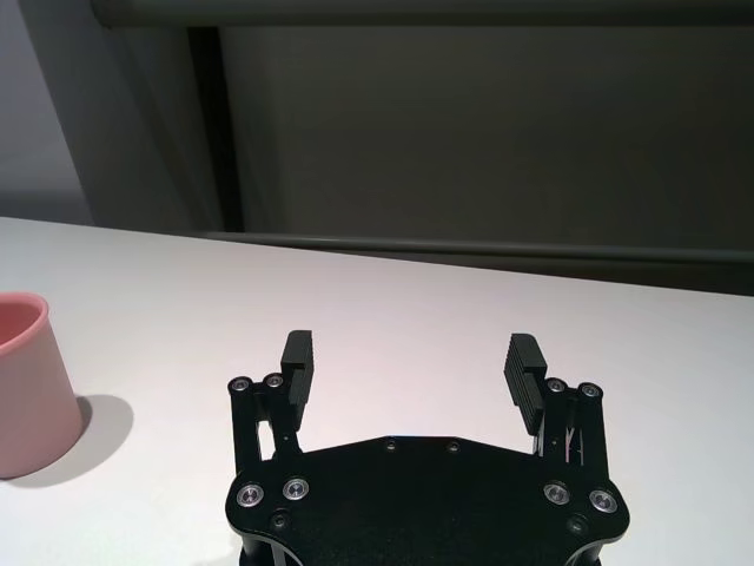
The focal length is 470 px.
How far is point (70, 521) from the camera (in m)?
0.229
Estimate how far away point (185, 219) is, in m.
0.873
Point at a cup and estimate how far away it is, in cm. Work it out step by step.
Pixel: (40, 413)
Endpoints: (41, 297), (41, 468)
Apparent span = 468 - 297 = 171 px
Actual span ≈ 9.4 cm
Distance = focal length · actual span / apparent span = 470 · 9.4 / 171 = 25.8 cm
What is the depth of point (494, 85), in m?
0.811
